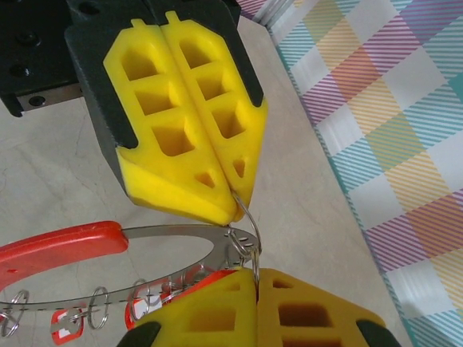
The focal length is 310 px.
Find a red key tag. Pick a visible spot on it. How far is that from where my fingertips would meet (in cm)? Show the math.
Where the fingertips would meet: at (256, 288), depth ≈ 9.3 cm
Red key tag: at (66, 328), depth ≈ 24.9 cm
Ahead = object depth - fingertip depth = 24.9 - 9.3 = 15.6 cm
Right of the fingertips ≈ -15.0 cm
Down from the fingertips ≈ 9.2 cm
Distance = sqrt(ahead^2 + right^2 + down^2) = sqrt(15.6^2 + (-15.0)^2 + 9.2^2) = 23.5 cm
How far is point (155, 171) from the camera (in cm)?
8.7
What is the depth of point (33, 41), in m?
0.100
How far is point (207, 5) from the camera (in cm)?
10.3
